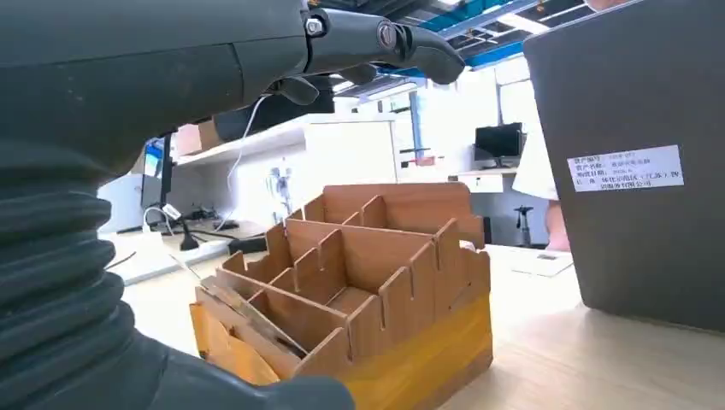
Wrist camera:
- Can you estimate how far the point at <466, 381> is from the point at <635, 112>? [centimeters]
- About 20.8 centimeters.
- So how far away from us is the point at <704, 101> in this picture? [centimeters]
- 20.5 centimeters from the camera.
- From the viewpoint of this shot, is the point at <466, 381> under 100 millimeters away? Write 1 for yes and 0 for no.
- 0
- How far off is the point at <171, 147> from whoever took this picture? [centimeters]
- The camera is 126.3 centimeters from the point at <171, 147>.
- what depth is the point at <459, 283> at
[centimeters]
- Close to 24.4 centimeters.
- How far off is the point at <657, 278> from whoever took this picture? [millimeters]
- Around 278 millimeters.
